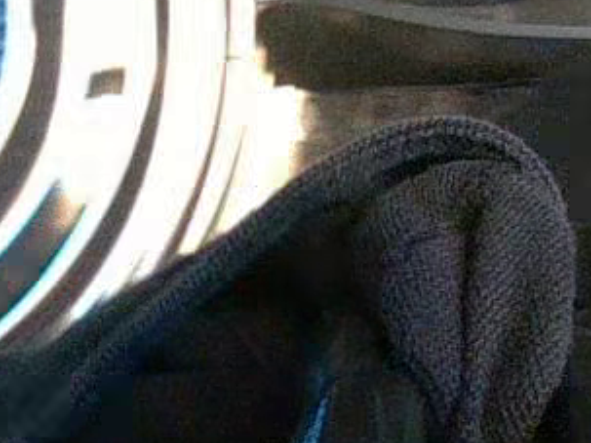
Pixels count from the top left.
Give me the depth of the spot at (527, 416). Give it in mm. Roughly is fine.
70 millimeters.
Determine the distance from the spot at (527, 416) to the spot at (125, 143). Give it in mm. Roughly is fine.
Estimated: 424 millimeters.
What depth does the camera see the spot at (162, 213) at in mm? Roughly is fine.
Roughly 468 millimeters.
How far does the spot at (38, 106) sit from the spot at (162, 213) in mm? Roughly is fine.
Close to 87 millimeters.
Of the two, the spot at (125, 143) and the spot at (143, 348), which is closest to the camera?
It's the spot at (143, 348).
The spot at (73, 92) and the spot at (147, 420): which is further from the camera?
The more distant is the spot at (73, 92).
